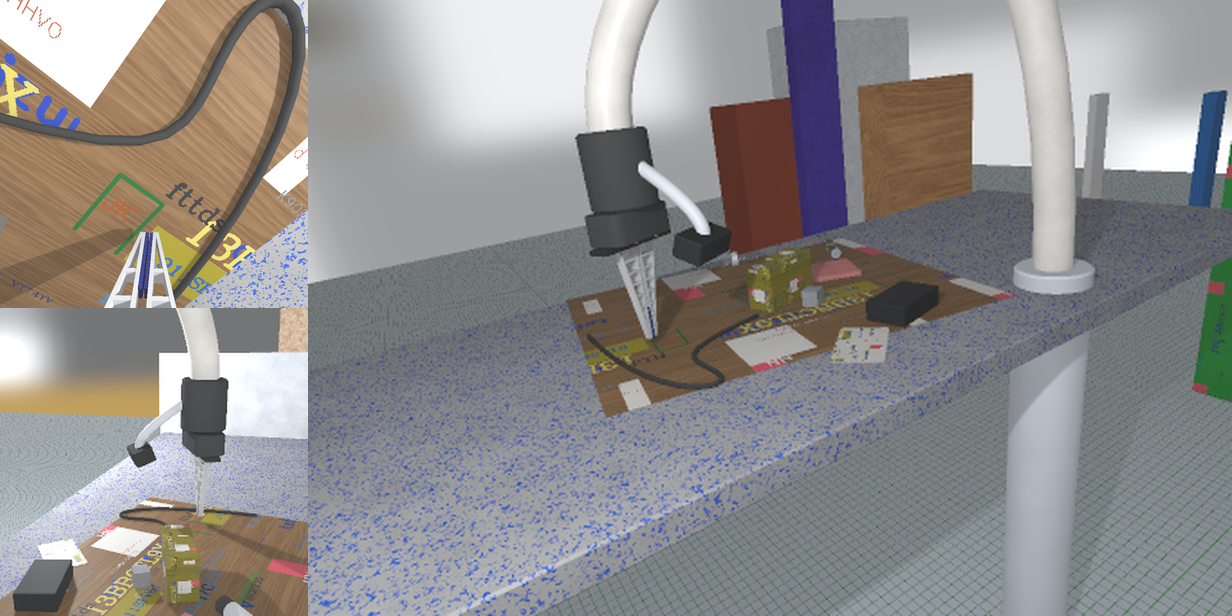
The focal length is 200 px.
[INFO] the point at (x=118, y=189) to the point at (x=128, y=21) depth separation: 3.2 centimeters
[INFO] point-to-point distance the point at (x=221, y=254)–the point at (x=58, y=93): 15.1 centimeters
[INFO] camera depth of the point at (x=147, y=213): 13.5 centimeters
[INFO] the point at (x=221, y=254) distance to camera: 14.4 centimeters
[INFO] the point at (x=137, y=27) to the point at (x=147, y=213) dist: 10.9 centimeters
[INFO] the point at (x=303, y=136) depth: 11.2 centimeters
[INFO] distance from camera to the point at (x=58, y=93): 11.0 centimeters
